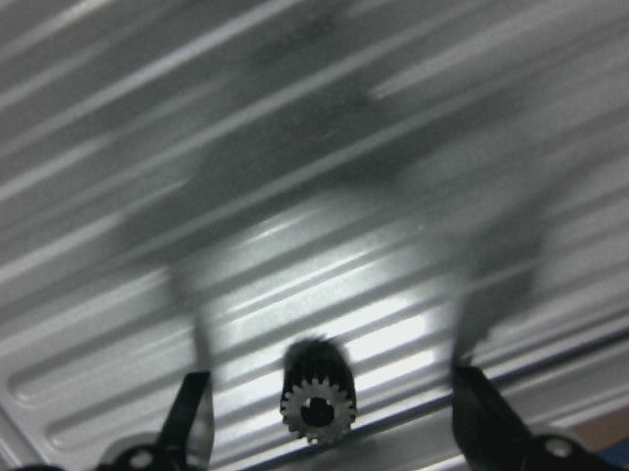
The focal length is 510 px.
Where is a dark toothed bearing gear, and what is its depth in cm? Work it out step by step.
Position in the image: (318, 395)
Edges: (318, 340), (318, 440)
Apparent size = 440 − 340 = 100 px
True size ≈ 2.9 cm
Distance from the camera = focal length × true size ÷ apparent size = 510 × 2.9 ÷ 100 = 14.8 cm
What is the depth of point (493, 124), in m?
0.132
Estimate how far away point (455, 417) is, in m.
0.150
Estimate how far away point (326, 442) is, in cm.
15.2
